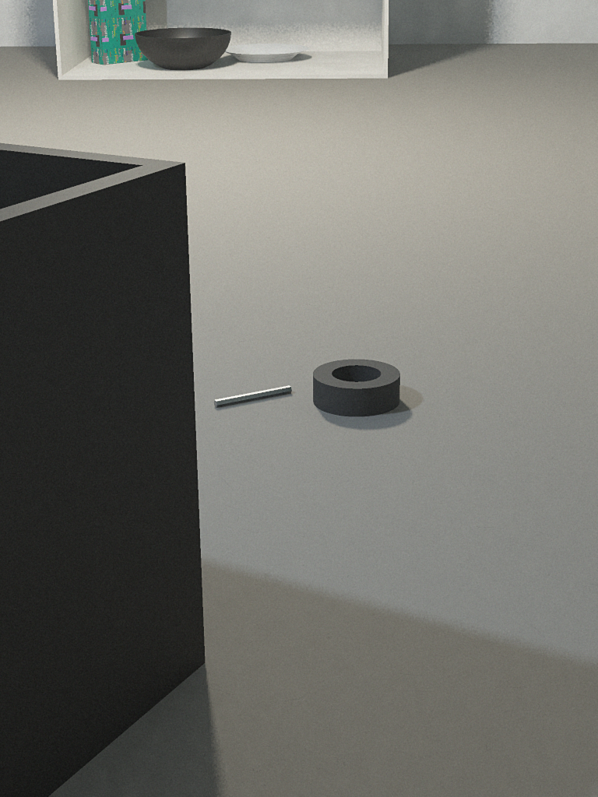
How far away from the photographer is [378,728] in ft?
1.850

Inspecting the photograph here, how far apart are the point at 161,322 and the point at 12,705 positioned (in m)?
0.152

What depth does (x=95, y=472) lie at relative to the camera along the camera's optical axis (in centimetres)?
51.6

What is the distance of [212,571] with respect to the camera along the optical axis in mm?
690

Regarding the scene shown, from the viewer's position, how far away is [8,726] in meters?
0.495

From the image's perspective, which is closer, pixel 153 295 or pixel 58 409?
pixel 58 409

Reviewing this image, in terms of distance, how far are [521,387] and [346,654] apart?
35.9 centimetres

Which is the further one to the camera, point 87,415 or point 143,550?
point 143,550

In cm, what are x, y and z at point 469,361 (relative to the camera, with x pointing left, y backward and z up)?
(-11.9, -97.8, 2.6)

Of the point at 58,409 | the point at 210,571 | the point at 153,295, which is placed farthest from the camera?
the point at 210,571

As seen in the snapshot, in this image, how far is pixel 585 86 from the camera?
2176 millimetres

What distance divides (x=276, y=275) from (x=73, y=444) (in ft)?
2.306

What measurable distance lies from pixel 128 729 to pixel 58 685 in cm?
5.8

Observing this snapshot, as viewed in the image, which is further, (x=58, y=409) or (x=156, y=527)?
(x=156, y=527)

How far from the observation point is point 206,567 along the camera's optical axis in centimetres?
69.5

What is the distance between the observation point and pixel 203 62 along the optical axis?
2340 millimetres

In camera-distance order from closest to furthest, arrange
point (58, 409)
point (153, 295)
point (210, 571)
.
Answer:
point (58, 409)
point (153, 295)
point (210, 571)

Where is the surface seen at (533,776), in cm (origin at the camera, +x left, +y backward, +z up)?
(-8.9, -53.3, -14.4)

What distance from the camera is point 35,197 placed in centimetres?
56.1

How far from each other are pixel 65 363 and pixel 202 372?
474mm

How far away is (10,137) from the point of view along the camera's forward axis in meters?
1.817

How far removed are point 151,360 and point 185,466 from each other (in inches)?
2.19

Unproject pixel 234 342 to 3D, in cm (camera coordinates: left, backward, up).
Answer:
(4.7, -102.2, 4.1)
